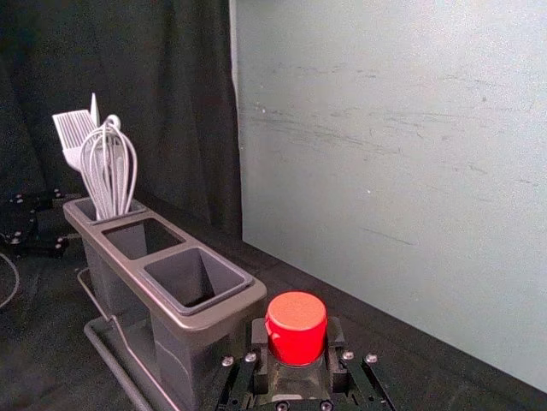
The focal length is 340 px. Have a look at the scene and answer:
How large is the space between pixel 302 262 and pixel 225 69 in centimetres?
55.6

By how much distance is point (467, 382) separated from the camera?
1.107 feet

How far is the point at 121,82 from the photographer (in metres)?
0.799

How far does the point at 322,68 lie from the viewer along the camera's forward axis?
731 mm

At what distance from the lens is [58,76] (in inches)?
28.41

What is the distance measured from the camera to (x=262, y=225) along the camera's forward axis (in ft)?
3.324

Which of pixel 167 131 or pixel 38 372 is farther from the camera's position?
pixel 167 131

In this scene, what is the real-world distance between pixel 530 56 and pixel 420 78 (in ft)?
0.518

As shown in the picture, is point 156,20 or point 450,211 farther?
point 156,20

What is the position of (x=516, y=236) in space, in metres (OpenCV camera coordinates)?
(0.417, 0.052, 0.571)

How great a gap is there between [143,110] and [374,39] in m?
0.568

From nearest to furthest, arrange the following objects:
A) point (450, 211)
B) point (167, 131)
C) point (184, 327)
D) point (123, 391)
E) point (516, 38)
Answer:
point (184, 327), point (123, 391), point (516, 38), point (450, 211), point (167, 131)

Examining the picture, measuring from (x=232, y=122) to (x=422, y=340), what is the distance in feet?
2.346

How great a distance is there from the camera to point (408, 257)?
720mm

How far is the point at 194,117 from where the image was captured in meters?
0.909

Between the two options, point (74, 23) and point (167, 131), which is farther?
point (167, 131)

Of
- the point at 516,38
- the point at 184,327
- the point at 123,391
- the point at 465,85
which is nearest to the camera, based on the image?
the point at 184,327

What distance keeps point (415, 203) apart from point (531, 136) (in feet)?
0.720

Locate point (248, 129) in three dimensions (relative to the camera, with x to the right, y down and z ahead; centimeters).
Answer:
(-6.9, -21.3, 93.9)

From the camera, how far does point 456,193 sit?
617mm

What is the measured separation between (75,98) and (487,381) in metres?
0.889

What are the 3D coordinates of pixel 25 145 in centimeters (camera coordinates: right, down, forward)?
(-53.6, -13.2, 72.1)

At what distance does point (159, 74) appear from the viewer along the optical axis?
83.4cm
